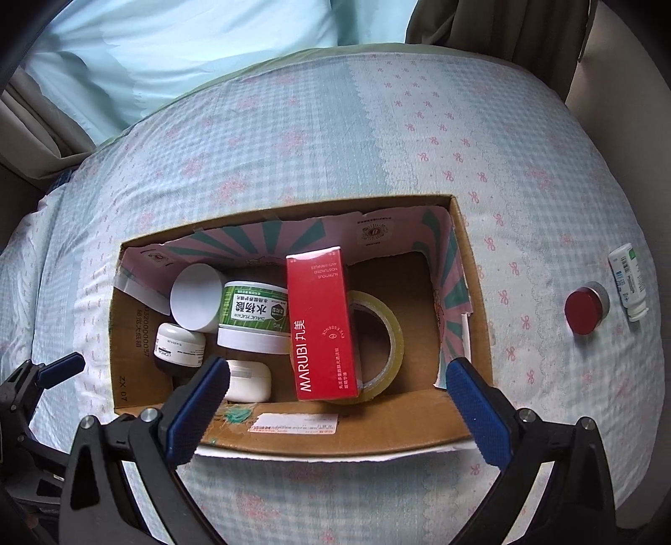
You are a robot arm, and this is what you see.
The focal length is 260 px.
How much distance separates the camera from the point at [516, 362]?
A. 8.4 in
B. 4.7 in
A
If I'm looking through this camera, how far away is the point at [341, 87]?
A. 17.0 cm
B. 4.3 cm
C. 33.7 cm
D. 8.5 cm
C
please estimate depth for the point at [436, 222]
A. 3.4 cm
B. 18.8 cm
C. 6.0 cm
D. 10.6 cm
B
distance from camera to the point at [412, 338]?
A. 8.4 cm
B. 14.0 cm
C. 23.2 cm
C
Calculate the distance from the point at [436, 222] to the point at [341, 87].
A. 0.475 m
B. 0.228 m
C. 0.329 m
C
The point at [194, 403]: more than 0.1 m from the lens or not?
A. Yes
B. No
B
